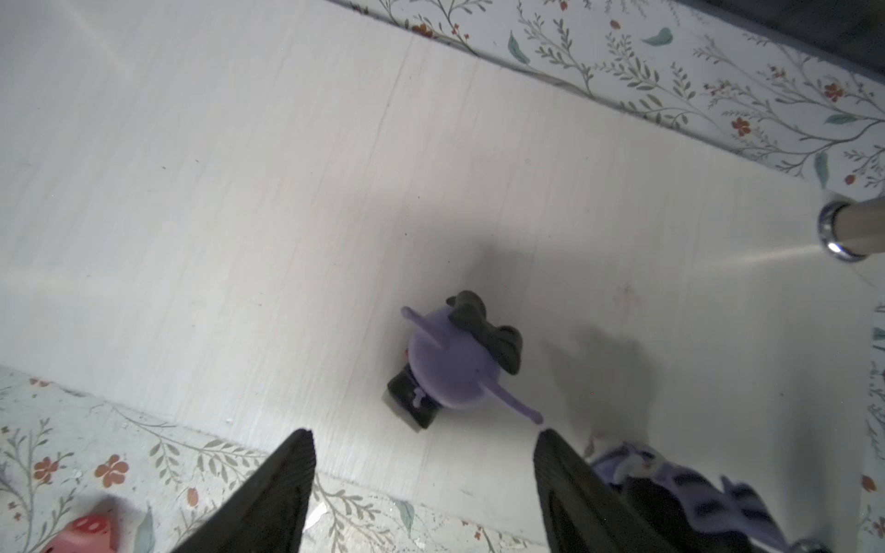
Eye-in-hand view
What's the along-axis gap between the gripper tips and the toy at pixel (459, 352)? Roughly is fine. Answer: 20mm.
how far left or right do the fingers have to go to be in line with the toy at pixel (459, 352)
Roughly is fine. Answer: 12mm right.
Looking at this wrist-camera photo, should the end effector go up or down to be pointed right at the toy at pixel (459, 352)? Answer: Up.
